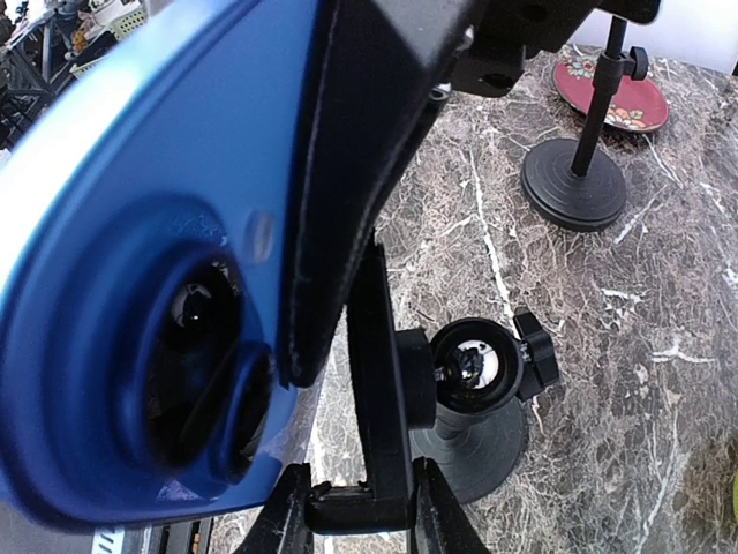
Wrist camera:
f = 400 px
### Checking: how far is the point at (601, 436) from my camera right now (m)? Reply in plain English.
The depth is 0.24 m.

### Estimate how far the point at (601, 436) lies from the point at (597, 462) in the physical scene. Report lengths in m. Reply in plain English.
They're about 0.02 m apart.

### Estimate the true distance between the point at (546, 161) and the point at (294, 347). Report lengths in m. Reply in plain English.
0.37 m

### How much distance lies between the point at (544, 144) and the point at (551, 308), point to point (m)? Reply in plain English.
Close to 0.18 m.

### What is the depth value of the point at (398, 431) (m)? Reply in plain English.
The depth is 0.08 m.

